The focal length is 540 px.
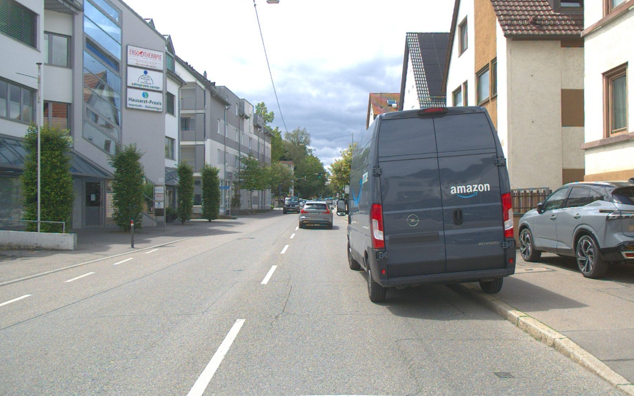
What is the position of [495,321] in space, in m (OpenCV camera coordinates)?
(2.34, 1.55, 7.12)

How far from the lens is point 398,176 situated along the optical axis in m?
7.48

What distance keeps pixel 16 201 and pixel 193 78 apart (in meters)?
31.1

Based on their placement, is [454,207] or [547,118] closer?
[454,207]

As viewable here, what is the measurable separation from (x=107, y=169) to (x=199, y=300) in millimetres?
21464

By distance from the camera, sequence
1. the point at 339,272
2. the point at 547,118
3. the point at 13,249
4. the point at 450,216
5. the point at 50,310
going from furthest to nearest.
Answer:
the point at 547,118, the point at 13,249, the point at 339,272, the point at 50,310, the point at 450,216

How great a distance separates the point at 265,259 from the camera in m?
14.9

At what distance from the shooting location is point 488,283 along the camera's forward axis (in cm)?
828

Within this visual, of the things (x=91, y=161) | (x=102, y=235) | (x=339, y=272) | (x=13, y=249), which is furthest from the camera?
(x=91, y=161)

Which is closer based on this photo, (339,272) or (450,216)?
(450,216)

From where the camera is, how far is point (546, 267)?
10.7 metres

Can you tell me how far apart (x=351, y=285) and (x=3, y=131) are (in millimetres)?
18038

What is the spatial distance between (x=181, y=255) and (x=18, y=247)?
17.3 ft

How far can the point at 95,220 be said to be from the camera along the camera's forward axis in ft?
90.8

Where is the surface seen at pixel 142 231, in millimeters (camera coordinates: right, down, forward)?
(-8721, 1602, 27223)

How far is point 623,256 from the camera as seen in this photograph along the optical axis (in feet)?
28.2

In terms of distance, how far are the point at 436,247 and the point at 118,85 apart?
2968 cm

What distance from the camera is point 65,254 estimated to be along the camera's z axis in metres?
16.2

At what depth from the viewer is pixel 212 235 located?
2676 cm

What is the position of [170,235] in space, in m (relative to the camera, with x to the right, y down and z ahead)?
(-6.69, 1.66, 24.93)

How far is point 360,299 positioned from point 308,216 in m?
20.6

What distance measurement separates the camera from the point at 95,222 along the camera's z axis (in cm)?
2763

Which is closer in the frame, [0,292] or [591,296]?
[591,296]
